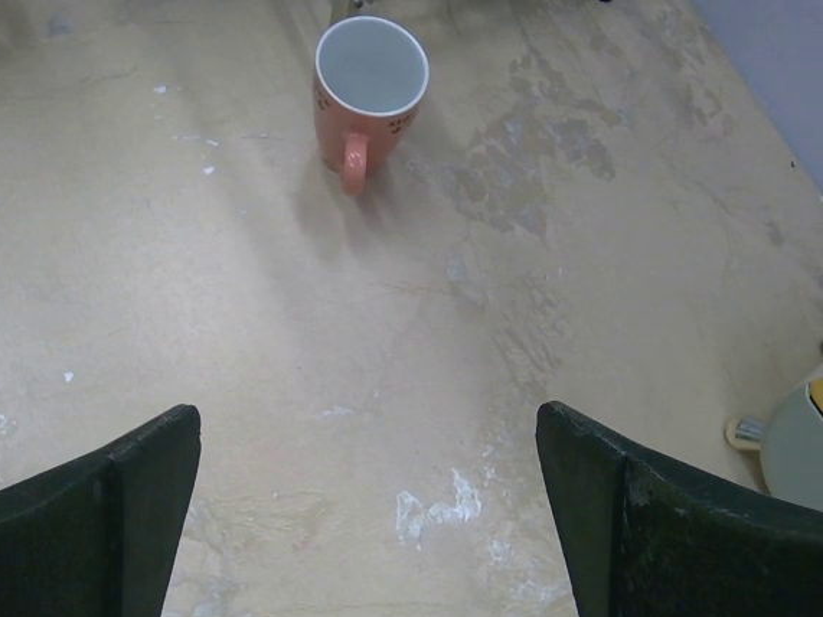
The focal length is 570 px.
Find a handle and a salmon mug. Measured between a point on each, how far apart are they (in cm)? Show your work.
Handle: at (356, 143), depth: about 33.4 cm
Salmon mug: at (372, 65), depth: about 35.6 cm
Gap in the image plane: about 5.9 cm
Depth gap = 35.6 - 33.4 = 2.2 cm
Distance = sqrt(gap in the image plane^2 + depth gap^2) = sqrt(5.9^2 + 2.2^2) = 6.3 cm
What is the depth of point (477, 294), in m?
0.403
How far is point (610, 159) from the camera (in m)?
0.455
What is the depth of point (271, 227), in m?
0.388
